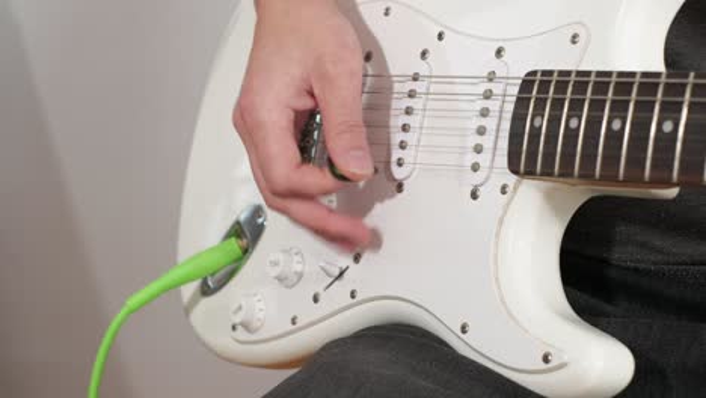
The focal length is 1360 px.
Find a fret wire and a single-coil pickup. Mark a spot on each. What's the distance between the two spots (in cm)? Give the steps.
Fret wire: pixel (682, 127), depth: about 62.9 cm
Single-coil pickup: pixel (395, 118), depth: about 78.1 cm
Difference across the image: about 12.9 cm
Depth difference = 78.1 - 62.9 = 15.2 cm
Total distance = sqrt(difference across the image^2 + depth difference^2) = sqrt(12.9^2 + 15.2^2) = 19.9 cm
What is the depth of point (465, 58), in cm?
75.4
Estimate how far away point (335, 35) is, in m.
0.76
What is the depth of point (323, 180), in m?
0.75
